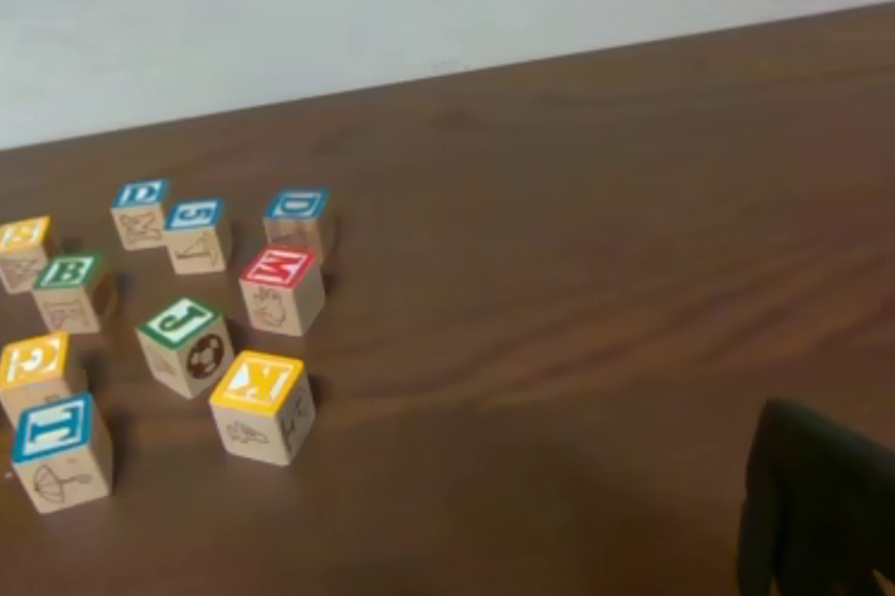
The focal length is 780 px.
Where does the block located at <263, 399> sit, left or right, with respect to the gripper? Return JSON.
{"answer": "left"}

Where does the yellow-faced cube located at <20, 246> sit, left or right, with respect to the gripper? Return JSON.
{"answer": "left"}

How deep is the yellow-faced cube located at <20, 246> relative to the fingertips, in the gripper's pointing direction, in centimeters? No need to be exact. Return JSON.
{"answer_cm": 31}

